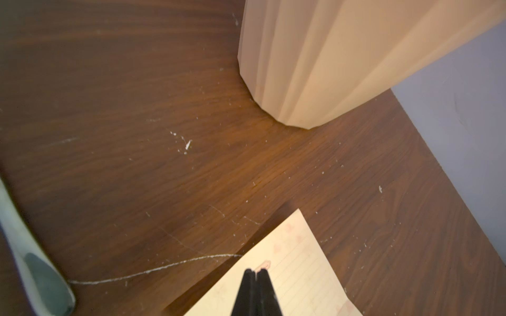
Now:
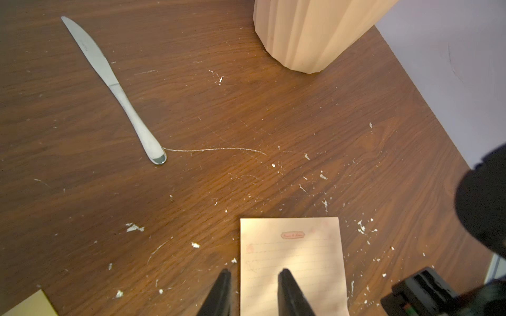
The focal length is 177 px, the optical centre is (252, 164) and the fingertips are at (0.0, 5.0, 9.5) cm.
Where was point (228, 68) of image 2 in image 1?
[200, 126]
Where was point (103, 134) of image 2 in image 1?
out of view
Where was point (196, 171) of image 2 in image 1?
[132, 314]
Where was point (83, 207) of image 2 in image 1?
out of view
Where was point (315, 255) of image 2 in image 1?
out of view
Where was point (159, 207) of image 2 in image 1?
out of view
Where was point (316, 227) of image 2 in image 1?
out of view
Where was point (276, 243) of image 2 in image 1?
out of view
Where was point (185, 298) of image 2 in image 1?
out of view
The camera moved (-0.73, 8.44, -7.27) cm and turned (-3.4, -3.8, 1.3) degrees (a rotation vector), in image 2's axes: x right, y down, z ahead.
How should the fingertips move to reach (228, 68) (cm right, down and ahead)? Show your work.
In image 1: (200, 126)
Lens distortion: small, but non-square pixels can throw off triangulation
Estimated depth ~ 25.8 cm
Right of the camera ~ -3.5 cm
Down from the camera ~ -13.2 cm
From the fingertips = (right, down, depth) - fingertips = (-3.5, -13.2, 25.8) - (0.0, 5.0, 9.5) = (-3.5, -18.2, 16.3) cm
Between the fingers? no
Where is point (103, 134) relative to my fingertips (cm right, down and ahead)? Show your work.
In image 1: out of view, so can't triangulate
Estimated depth ~ 18.2 cm
Right of the camera ~ -15.4 cm
Down from the camera ~ -2.9 cm
From the fingertips = (right, down, depth) - fingertips = (-15.4, -2.9, 18.2) - (0.0, 5.0, 9.5) = (-15.4, -7.9, 8.7) cm
Between the fingers? no
